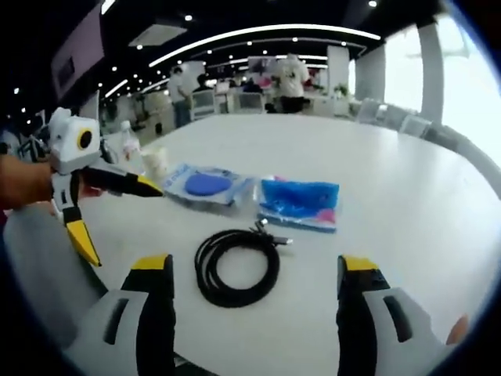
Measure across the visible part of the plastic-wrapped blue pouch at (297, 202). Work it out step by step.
Real size ≈ 7.2 cm
Endpoints: (295, 226), (299, 181)
Size in pixels = √((299 - 295)² + (226 - 181)²) = 45 px
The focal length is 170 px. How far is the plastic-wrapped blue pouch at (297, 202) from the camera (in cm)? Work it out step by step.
Distance from the camera = focal length · real size / size in pixels = 170 · 7.2 / 45 = 27.2 cm
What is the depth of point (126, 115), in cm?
364.1
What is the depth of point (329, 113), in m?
2.648
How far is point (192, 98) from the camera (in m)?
2.585
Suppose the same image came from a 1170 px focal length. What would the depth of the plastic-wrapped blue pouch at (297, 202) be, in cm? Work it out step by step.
Distance from the camera = focal length · real size / size in pixels = 1170 · 7.2 / 45 = 187.2 cm
